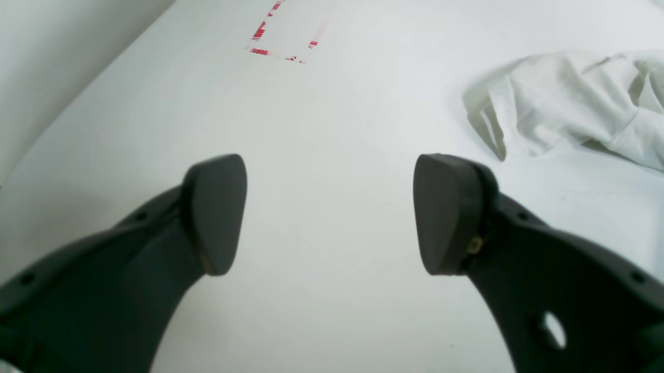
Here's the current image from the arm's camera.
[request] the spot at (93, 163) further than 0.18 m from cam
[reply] yes
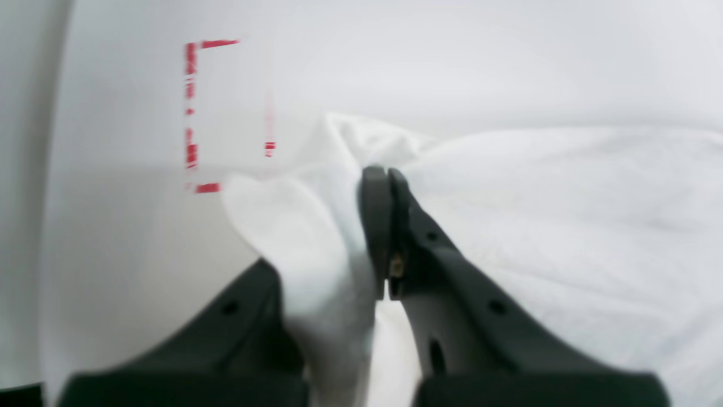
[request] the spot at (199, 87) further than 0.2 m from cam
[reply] yes
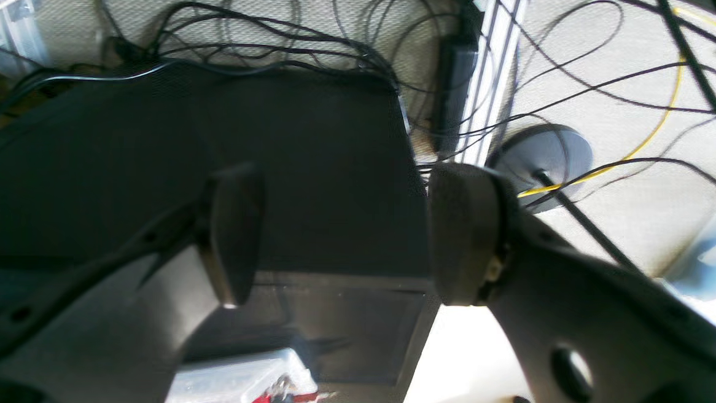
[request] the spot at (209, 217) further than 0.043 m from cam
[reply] yes
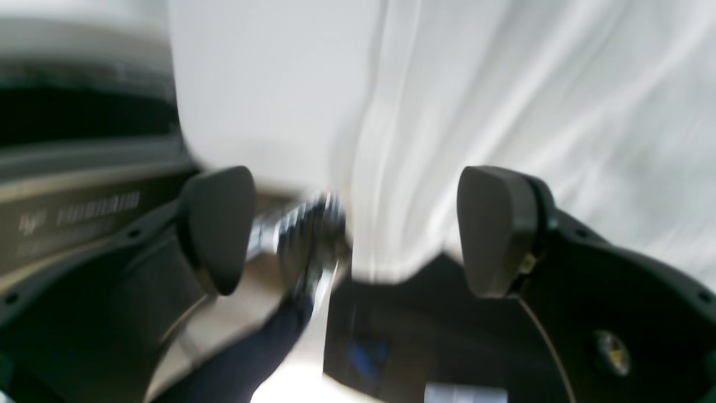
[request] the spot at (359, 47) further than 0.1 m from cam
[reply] yes
